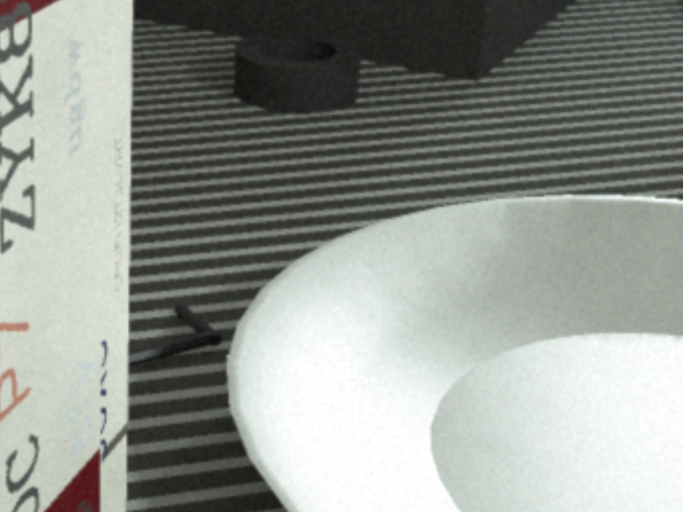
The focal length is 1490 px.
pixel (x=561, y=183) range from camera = 22 inches
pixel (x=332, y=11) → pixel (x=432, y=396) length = 12 inches
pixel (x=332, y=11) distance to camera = 26 inches
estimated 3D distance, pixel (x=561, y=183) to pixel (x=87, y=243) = 12 inches
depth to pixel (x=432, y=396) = 16 inches
